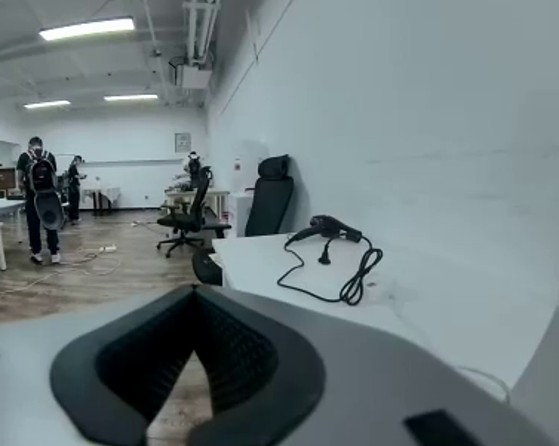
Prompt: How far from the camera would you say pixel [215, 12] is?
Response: 1.63 m.

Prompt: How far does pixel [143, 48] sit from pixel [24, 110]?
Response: 4.06 m.

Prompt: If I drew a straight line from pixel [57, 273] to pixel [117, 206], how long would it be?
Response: 3.18 m.

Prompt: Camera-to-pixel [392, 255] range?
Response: 0.79 m.

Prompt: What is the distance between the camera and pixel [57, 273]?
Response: 1.71 m.

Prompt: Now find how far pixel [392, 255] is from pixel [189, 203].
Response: 2.88 m.

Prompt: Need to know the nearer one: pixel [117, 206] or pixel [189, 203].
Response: Pixel [189, 203].

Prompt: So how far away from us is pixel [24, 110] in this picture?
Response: 2.76 m.

